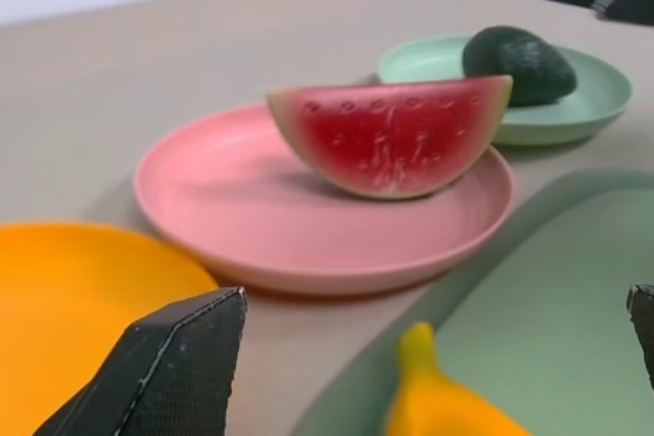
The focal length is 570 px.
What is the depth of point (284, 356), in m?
0.22
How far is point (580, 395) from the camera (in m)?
0.20
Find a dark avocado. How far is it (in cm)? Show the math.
Pixel: (515, 65)
Endpoints: (472, 36), (562, 97)
Size in pixels = √((562 - 472)² + (97 - 36)²) = 109 px
Physical size ≈ 7.8 cm
Depth = focal length · physical size / size in pixels = 570 · 7.8 / 109 = 40.8 cm
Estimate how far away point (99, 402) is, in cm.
6.3
